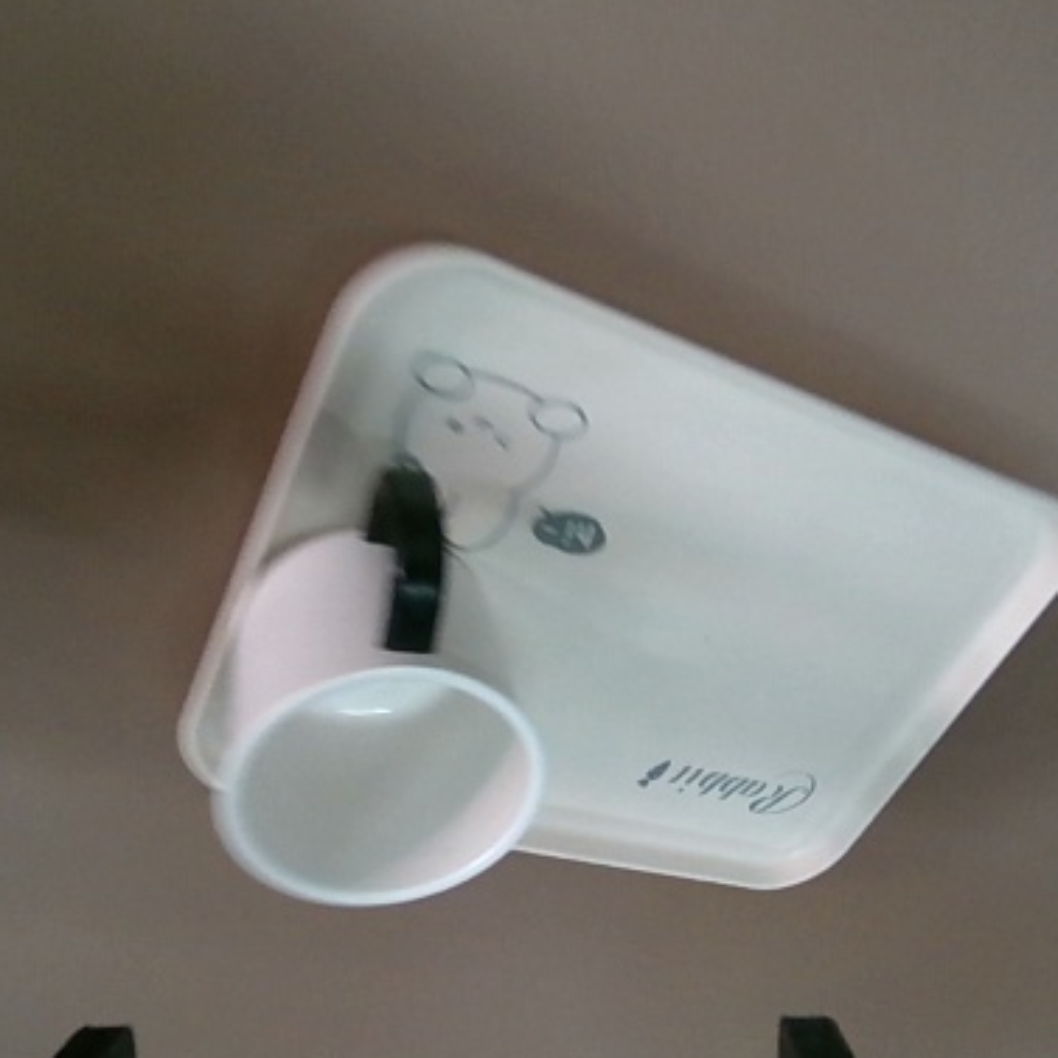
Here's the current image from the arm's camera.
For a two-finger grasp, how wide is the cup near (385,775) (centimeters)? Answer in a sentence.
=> For the cup near (385,775), the width is 8.5 centimeters.
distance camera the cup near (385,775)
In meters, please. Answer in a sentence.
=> The range from the camera to the cup near (385,775) is 0.384 meters.
